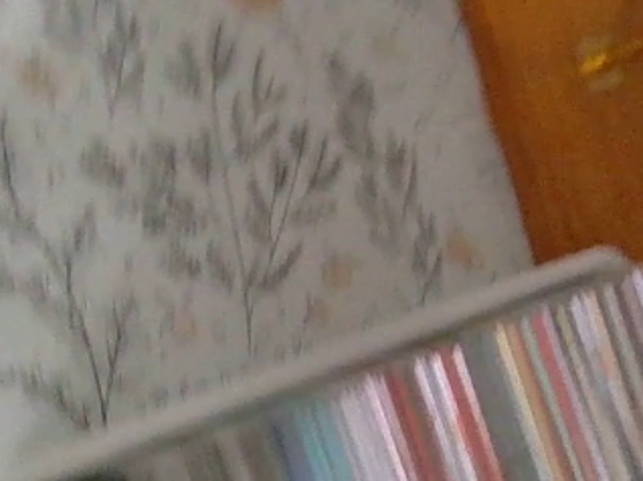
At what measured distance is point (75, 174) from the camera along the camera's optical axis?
0.25 metres

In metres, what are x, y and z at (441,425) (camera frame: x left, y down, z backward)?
(-0.036, 0.057, -0.247)

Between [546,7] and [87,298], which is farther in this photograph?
[546,7]

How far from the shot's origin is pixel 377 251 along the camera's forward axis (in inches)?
12.45

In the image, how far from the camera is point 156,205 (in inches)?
10.57

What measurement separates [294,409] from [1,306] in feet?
0.31

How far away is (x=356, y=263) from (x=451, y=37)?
0.12 metres

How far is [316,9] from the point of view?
1.051 feet

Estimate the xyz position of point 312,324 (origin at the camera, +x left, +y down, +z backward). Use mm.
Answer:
(4, 31, -294)

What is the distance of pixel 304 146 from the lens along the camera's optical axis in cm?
30.6

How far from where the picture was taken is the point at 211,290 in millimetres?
274

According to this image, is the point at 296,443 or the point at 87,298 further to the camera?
the point at 87,298

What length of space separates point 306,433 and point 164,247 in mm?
85

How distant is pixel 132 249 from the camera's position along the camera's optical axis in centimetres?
26.1

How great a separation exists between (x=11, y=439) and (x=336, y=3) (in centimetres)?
21.0

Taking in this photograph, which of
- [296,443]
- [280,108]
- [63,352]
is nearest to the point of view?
[296,443]

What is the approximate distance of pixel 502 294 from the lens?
29.2 cm

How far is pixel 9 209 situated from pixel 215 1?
113 millimetres

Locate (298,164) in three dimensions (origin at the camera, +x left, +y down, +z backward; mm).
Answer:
(10, -29, -303)

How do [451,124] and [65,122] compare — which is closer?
[65,122]

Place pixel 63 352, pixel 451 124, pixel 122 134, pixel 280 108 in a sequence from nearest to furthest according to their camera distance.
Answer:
pixel 63 352 → pixel 122 134 → pixel 280 108 → pixel 451 124

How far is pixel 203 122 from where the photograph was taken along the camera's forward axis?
28.4 centimetres

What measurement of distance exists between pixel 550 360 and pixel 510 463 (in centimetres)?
3.9
